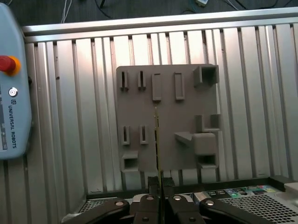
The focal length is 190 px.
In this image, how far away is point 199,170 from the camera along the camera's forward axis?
38.8cm

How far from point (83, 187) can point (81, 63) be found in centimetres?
25.8

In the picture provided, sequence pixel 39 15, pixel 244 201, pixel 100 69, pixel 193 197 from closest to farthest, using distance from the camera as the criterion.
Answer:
pixel 244 201 → pixel 193 197 → pixel 100 69 → pixel 39 15

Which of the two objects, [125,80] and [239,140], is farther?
[239,140]

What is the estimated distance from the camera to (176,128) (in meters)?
0.382

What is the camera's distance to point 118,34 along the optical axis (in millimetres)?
391

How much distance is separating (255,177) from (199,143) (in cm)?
23.6

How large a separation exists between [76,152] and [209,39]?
1.215ft

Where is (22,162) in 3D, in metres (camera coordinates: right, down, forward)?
(-0.259, 0.097, 0.375)

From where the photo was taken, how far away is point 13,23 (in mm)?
346

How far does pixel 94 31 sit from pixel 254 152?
0.427 metres

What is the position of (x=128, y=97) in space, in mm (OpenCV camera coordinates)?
(-39, -35, 381)

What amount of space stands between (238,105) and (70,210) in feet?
1.361

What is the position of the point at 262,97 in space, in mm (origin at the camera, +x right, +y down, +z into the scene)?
(247, -38, 396)

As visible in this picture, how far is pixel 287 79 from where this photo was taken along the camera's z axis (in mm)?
399

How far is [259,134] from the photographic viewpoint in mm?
393

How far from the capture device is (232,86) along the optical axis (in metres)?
0.395

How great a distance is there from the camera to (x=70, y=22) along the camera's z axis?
4.027 feet

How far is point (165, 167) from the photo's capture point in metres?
0.380

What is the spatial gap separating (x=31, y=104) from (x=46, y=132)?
0.065 meters

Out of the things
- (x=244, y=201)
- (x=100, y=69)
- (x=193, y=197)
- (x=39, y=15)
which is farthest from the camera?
(x=39, y=15)

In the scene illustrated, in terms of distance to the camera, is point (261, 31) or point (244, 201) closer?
point (244, 201)

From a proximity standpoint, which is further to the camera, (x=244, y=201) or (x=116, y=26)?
(x=116, y=26)
